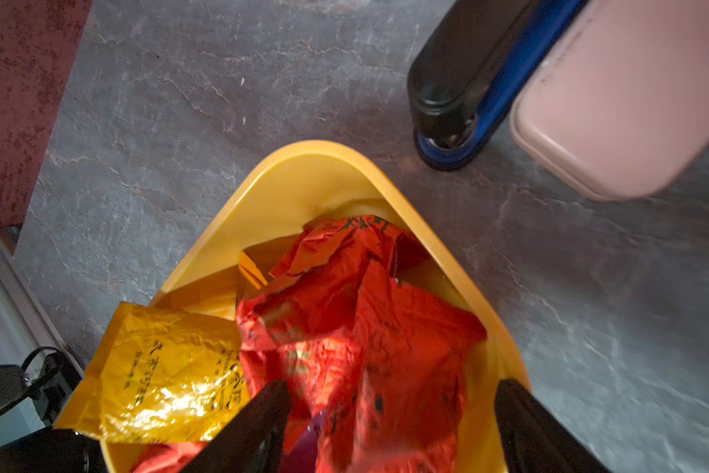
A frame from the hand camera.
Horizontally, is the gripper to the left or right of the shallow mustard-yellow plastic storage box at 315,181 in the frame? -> Right
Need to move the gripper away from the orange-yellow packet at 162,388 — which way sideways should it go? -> Right
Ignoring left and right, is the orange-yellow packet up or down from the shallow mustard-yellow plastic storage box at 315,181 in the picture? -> Down
